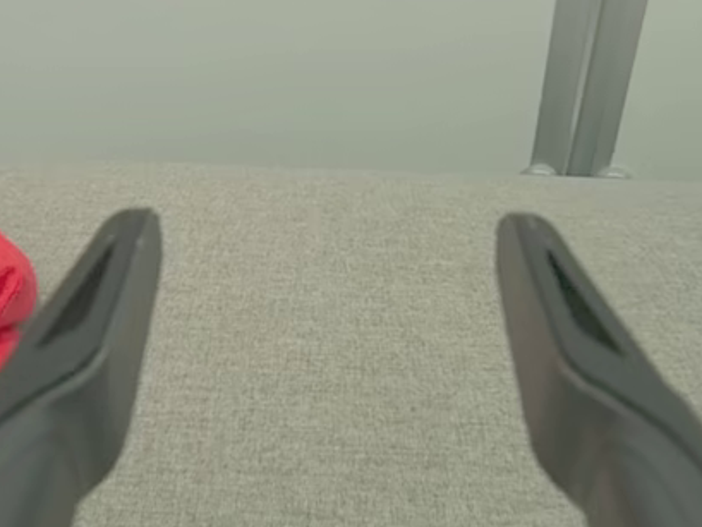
Please compare point (50, 424) and point (332, 344) and say which is nearer to the camera.
(1) point (50, 424) (2) point (332, 344)
Answer:
1
Please compare point (340, 224) and point (435, 328) and say which is nearer to the camera.
(1) point (340, 224) (2) point (435, 328)
Answer:
2
Please compare point (45, 390) and point (438, 440) and say which is nearer to the camera.
(1) point (45, 390) (2) point (438, 440)
Answer:
1
distance camera point (610, 105)
(1) 0.777 m (2) 0.367 m
Answer:
1
Point (438, 440) is how far from point (435, 328)?
(1) 0.063 m (2) 0.106 m
Answer:
1
how far point (340, 224) from point (332, 344)
(1) 0.103 m (2) 0.597 m (3) 0.332 m (4) 0.185 m
Answer:
1
